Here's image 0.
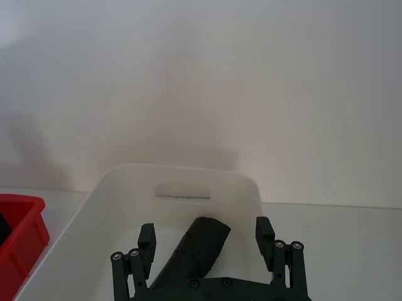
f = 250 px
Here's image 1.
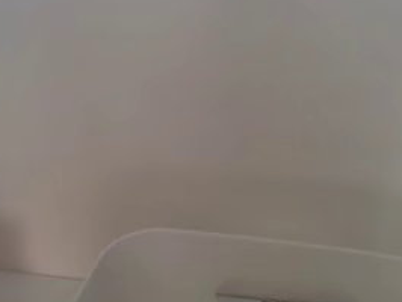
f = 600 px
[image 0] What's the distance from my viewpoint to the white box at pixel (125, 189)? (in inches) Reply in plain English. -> 13.3 inches, roughly.
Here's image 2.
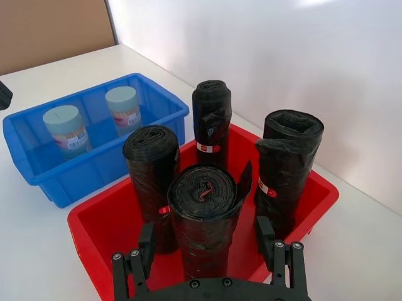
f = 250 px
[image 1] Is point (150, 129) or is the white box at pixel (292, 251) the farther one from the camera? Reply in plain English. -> point (150, 129)
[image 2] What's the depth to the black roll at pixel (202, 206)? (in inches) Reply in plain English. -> 5.9 inches, roughly.
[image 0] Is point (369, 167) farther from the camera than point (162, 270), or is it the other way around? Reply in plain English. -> Point (369, 167) is deeper.
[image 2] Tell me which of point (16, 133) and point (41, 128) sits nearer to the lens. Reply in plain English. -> Point (16, 133) is nearer.
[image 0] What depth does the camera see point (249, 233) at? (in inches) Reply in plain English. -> That's 12.5 inches.
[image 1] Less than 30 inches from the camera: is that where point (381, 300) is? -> yep
